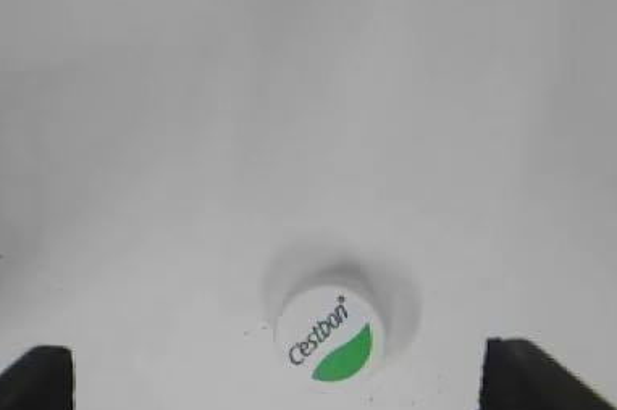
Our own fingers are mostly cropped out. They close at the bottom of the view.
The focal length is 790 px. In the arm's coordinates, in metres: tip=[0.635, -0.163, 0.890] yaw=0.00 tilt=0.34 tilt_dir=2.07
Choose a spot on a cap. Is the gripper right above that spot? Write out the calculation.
Cap: at (330, 334)
Going straight down, the gripper lands at: (327, 288)
Gap right in the picture ~ 0.001 m
Gap up in the picture ~ -0.012 m
Picture right, in the arm's axes = (cos(yaw), sin(yaw)) = (cos(0.00), sin(0.00)) = (1.000, 0.000)
Picture up, in the arm's axes = (-sin(yaw), cos(yaw)) = (0.000, 1.000)
Move = gap right * picture right + gap up * picture up = 0.001 * (1.000, 0.000) + (-0.012) * (0.000, 1.000) = (0.001, -0.012) m
Goal = tip + move = (0.635, -0.163) + (0.001, -0.012) = (0.636, -0.175) m
Distance to move = sqrt(0.001**2 + (-0.012)**2) = 0.012 m
Lined up (within 0.02 m)? 0.012 < 0.02, so yes
